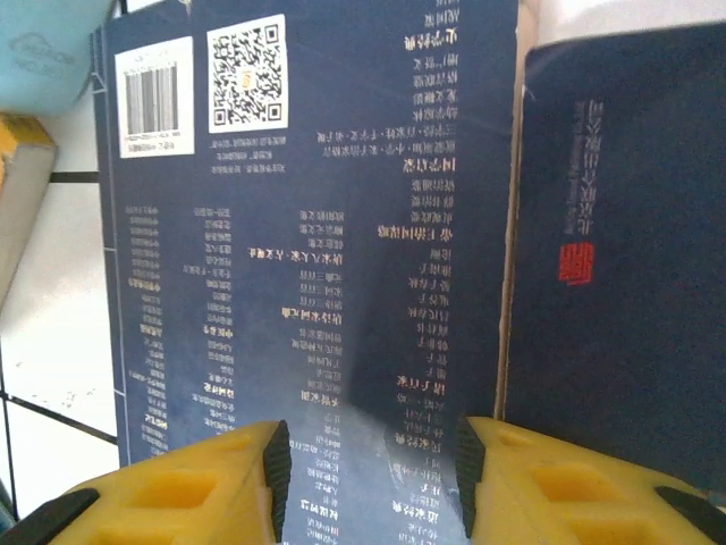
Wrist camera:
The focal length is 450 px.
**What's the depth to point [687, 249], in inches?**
2.8 inches

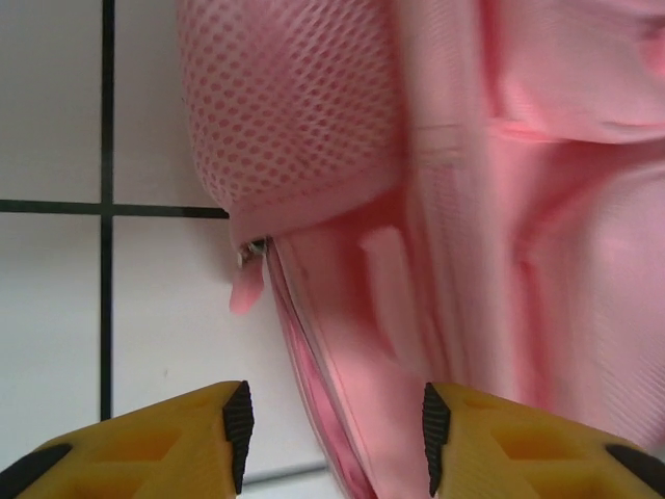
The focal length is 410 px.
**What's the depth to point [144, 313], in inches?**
5.5 inches

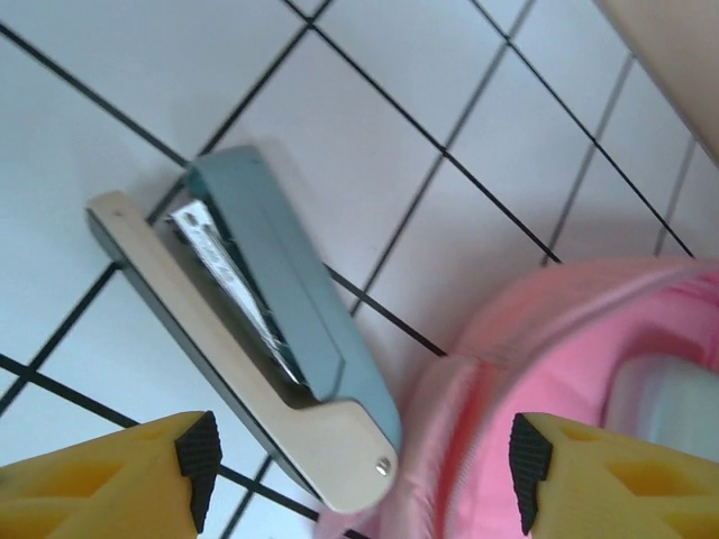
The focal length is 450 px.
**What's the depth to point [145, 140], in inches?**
7.3 inches

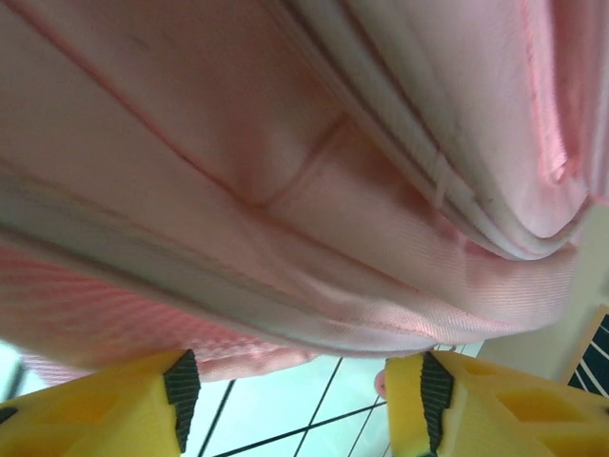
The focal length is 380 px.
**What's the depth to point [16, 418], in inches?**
2.4 inches

